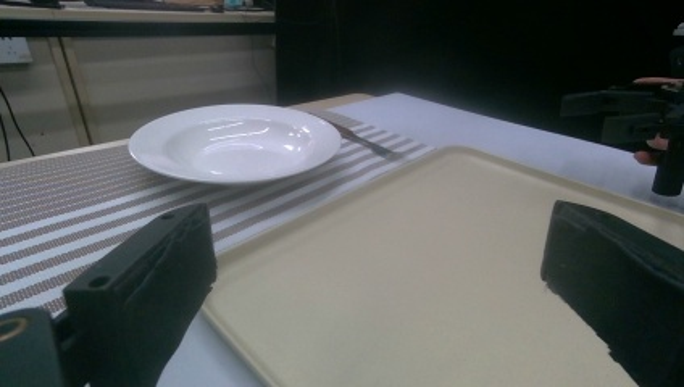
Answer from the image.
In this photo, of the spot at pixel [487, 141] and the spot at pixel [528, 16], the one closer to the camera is the spot at pixel [487, 141].
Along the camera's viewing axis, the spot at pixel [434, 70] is 40.7 in out.
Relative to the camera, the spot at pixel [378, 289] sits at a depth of 9.4 in.
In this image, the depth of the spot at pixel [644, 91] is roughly 14.7 in.
